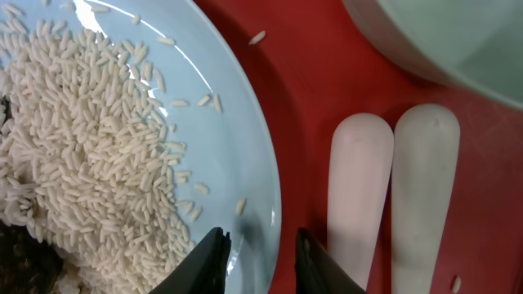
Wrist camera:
1. Tell me the up/down offset of the red tray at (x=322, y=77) relative to the end effector's line of sight in the wrist image.
1) down: 5.2 centimetres
2) up: 5.2 centimetres
2
2. Based on the wrist camera, what up or down move of the end effector aligns it with the plate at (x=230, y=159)?
1) down: 2.4 centimetres
2) up: 2.4 centimetres
2
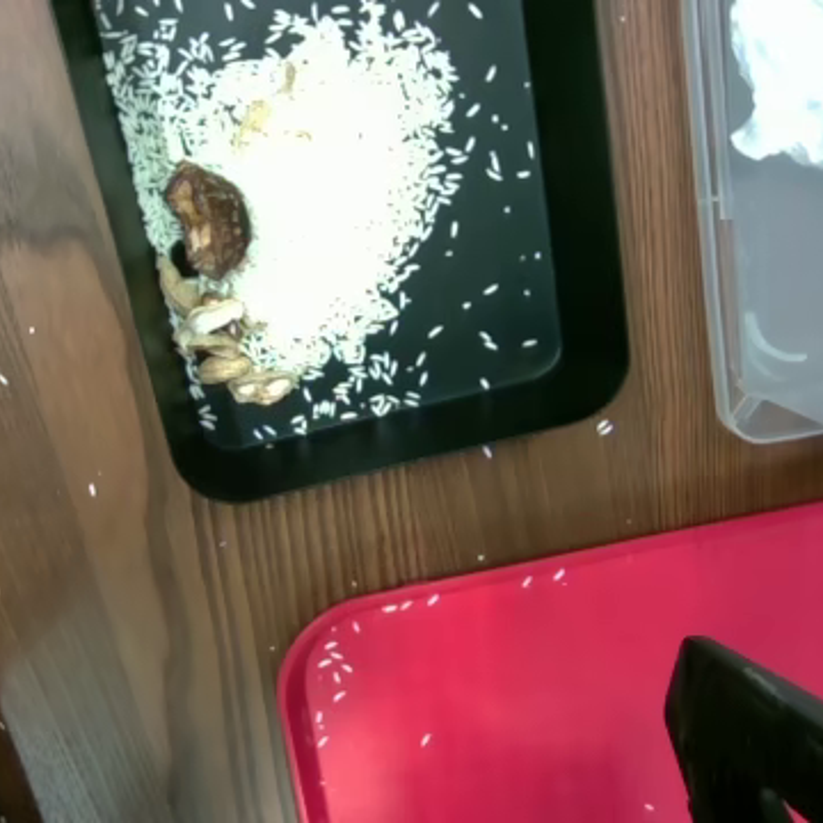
3. Tell me the up/down offset of the red tray at (x=474, y=686) relative to the end effector's line of sight in the wrist image.
1) down: 22.1 centimetres
2) up: 22.1 centimetres
1
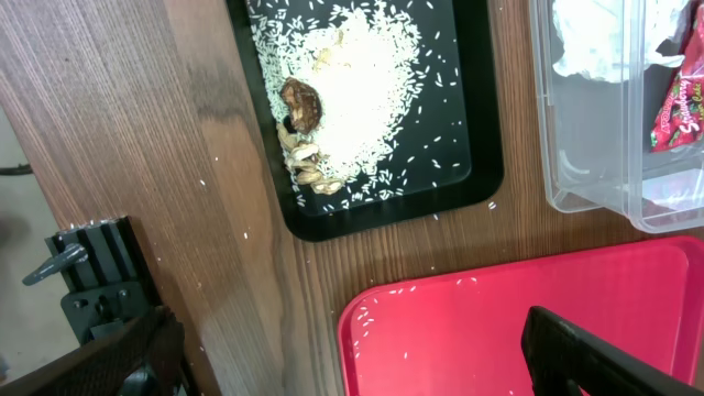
4. Tell me the up/down offset of the red tray at (x=431, y=329) relative to the end effector's line of sight in the wrist image.
1) down: 21.9 centimetres
2) up: 21.9 centimetres
1
